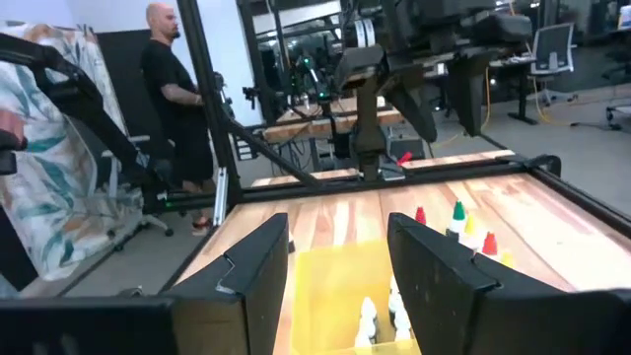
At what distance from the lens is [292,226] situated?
697mm

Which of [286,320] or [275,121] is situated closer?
[286,320]

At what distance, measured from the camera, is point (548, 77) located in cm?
449.6

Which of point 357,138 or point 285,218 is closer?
point 285,218

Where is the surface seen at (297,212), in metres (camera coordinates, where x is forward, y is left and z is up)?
(0.759, 0.037, -0.086)

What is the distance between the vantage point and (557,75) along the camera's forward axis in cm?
451.5

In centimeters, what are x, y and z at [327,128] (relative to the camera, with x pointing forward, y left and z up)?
(176.9, -8.1, 25.9)

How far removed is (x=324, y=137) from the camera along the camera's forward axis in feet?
5.912

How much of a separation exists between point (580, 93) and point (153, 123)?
226.85 inches

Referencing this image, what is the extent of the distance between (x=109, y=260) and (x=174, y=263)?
62.0 cm

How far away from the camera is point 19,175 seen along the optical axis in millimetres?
2211

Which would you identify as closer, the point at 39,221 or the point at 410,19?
the point at 410,19

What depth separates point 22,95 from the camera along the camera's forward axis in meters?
2.236

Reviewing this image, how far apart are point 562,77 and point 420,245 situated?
6.048 meters

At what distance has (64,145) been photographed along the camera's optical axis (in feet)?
8.184

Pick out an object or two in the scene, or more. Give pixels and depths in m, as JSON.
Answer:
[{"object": "office chair", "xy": [550, 41], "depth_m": 4.322}]

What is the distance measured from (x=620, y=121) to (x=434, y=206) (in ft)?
13.674

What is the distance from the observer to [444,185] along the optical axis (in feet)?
2.516
